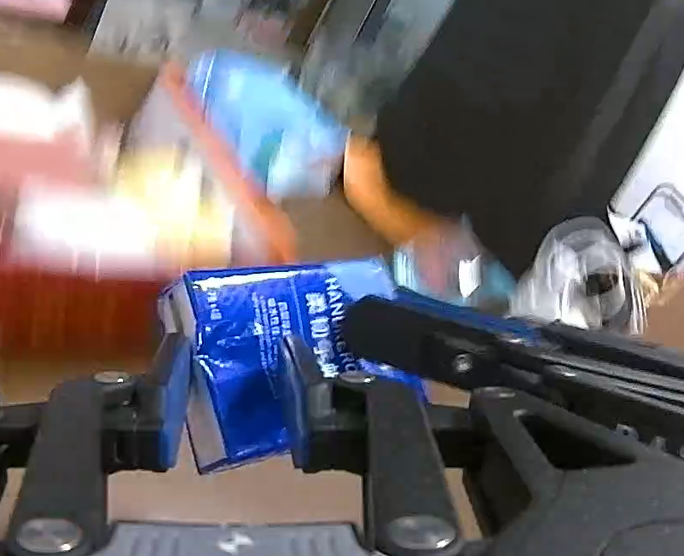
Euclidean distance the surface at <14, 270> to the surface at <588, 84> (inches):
18.3
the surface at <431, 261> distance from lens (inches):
20.2
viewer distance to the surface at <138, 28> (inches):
107.3
